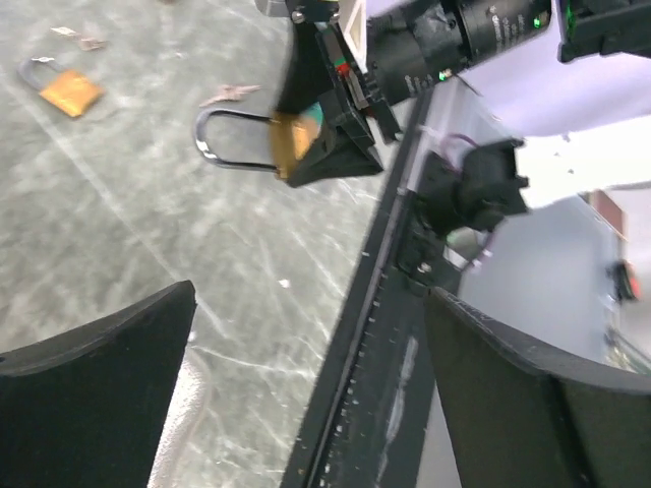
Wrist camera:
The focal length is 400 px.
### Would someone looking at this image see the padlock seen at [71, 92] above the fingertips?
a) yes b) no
a) yes

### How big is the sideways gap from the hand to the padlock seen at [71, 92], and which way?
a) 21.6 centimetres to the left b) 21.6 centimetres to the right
a) 21.6 centimetres to the left

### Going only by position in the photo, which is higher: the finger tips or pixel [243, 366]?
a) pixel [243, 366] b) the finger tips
b) the finger tips

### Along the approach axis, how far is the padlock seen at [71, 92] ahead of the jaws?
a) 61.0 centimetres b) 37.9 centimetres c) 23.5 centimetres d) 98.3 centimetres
c) 23.5 centimetres

